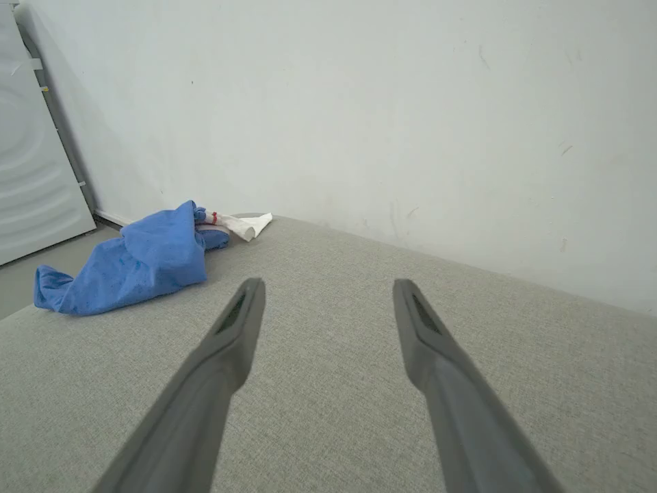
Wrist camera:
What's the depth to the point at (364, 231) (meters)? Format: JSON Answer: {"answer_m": 0.658}
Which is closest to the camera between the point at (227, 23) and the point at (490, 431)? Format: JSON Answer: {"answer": "point at (490, 431)"}
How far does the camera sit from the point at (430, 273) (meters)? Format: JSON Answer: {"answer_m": 0.389}
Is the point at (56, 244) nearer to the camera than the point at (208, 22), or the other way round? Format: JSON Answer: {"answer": "point at (208, 22)"}
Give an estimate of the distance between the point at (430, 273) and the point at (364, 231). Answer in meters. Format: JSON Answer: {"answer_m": 0.280}
